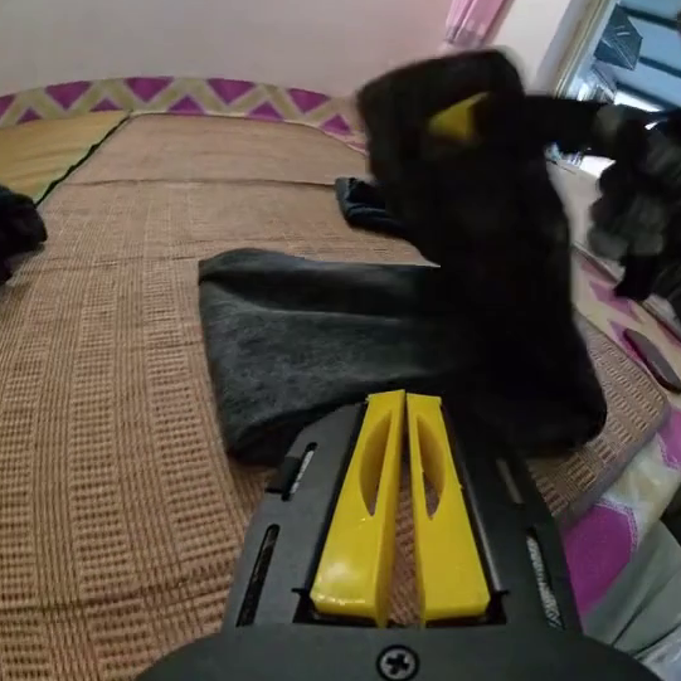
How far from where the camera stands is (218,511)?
0.743ft

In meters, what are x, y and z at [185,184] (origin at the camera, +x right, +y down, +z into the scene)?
(-0.347, -0.345, 0.724)

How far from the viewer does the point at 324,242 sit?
0.603 meters

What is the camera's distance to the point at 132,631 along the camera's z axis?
5.84 inches

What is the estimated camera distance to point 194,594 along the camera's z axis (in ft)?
0.580

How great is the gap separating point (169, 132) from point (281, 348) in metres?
1.333

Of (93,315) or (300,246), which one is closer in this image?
(93,315)

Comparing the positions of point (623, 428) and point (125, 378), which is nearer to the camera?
point (125, 378)

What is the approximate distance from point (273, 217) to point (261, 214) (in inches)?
0.96

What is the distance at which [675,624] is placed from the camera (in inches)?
9.81

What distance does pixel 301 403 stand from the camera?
10.41 inches

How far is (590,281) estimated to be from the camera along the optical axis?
99.1cm

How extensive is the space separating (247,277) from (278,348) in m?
0.117

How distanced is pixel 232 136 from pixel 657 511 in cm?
161.8

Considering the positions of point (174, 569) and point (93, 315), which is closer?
point (174, 569)

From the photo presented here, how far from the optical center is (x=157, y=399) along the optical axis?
0.291 m

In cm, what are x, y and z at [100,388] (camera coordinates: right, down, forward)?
(-21.9, 3.5, 28.4)
